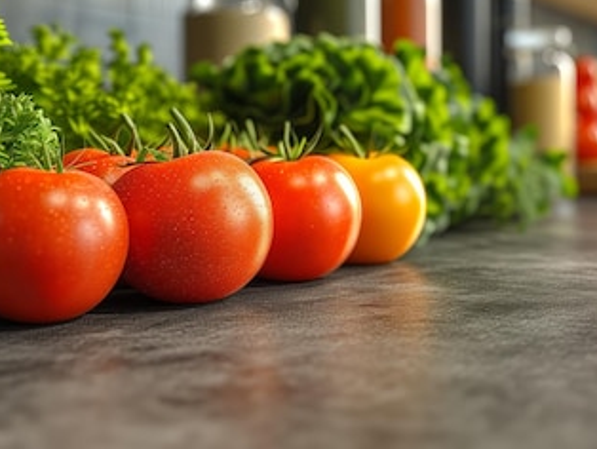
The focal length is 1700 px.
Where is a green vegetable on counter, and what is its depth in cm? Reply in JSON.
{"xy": [388, 122], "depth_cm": 97.1}
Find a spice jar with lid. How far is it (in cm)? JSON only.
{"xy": [544, 86], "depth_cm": 150.4}
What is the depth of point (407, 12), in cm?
129.5
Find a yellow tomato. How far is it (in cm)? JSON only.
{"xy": [386, 206], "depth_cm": 91.0}
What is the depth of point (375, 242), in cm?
91.8
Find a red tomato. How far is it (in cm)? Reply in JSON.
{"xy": [40, 244], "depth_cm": 71.4}
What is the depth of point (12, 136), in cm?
76.4
